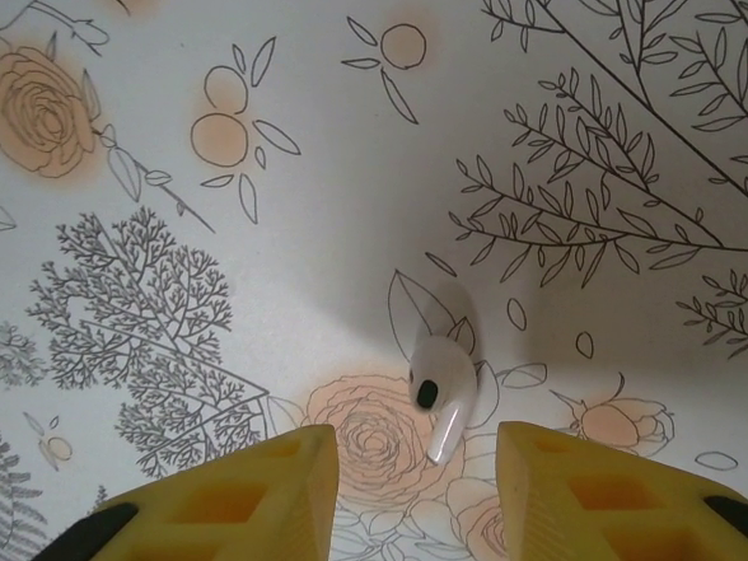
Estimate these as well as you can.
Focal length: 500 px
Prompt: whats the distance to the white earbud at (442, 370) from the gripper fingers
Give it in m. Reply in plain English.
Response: The separation between the fingertips and the white earbud at (442, 370) measures 0.015 m.

